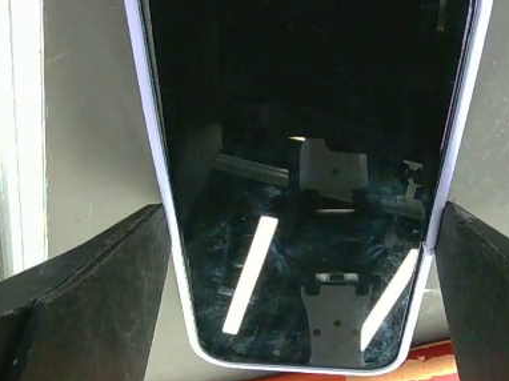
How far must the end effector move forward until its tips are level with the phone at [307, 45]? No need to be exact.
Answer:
Approximately 10 mm
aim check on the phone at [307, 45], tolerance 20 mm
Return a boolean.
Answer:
False
